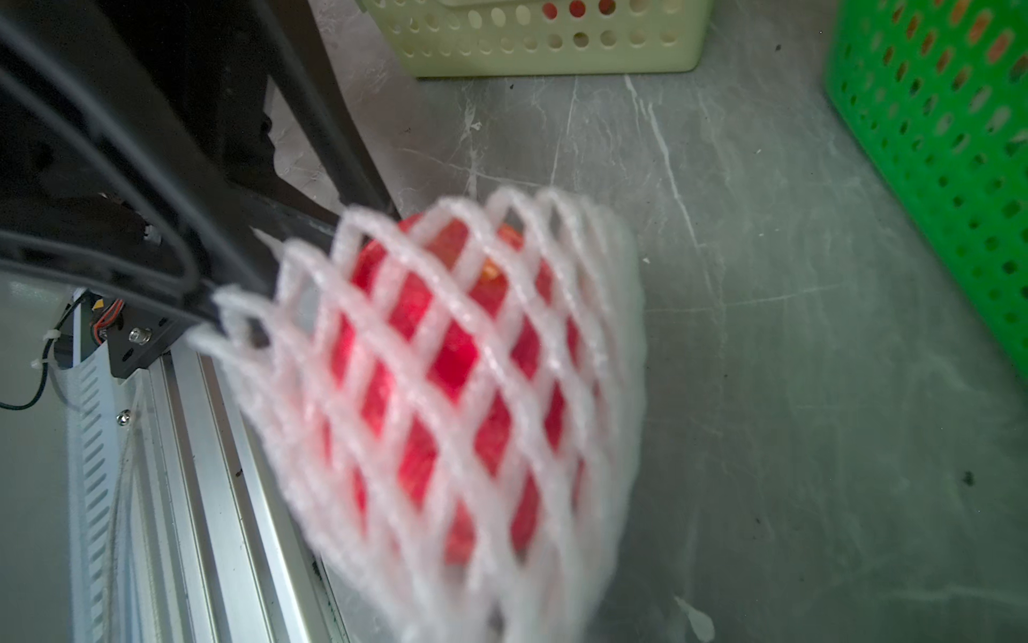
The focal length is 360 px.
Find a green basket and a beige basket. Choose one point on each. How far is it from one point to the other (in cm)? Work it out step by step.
Green basket: at (926, 81), depth: about 10.7 cm
Beige basket: at (447, 36), depth: about 21.2 cm
Gap in the image plane: about 18.1 cm
Depth gap = 21.2 - 10.7 = 10.5 cm
Total distance = sqrt(gap in the image plane^2 + depth gap^2) = sqrt(18.1^2 + 10.5^2) = 20.9 cm
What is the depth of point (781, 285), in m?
0.145
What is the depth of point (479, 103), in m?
0.233
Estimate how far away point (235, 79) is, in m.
0.093
